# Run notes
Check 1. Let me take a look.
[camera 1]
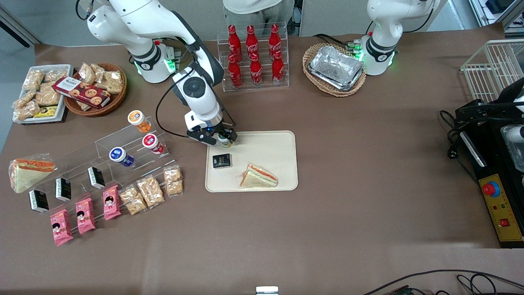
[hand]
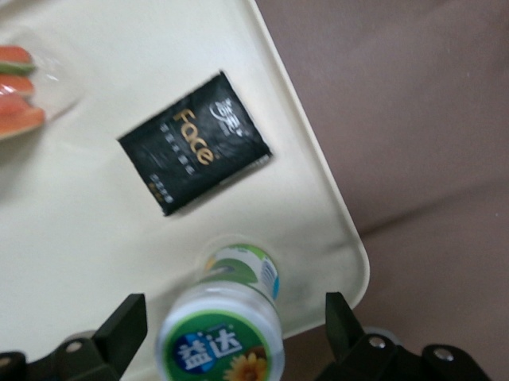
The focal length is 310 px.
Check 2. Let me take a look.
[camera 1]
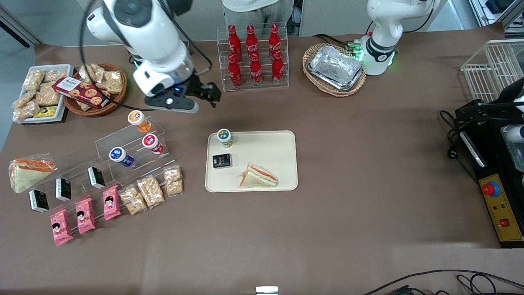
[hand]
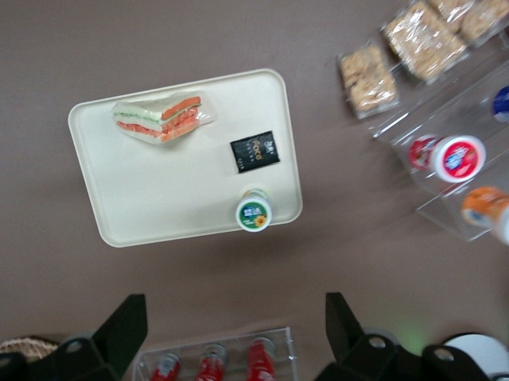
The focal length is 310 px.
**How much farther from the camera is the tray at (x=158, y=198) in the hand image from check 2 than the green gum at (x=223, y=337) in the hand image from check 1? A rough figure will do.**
17 in

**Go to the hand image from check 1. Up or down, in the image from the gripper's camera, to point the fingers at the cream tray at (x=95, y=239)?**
up

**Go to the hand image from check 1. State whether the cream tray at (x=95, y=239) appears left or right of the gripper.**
left

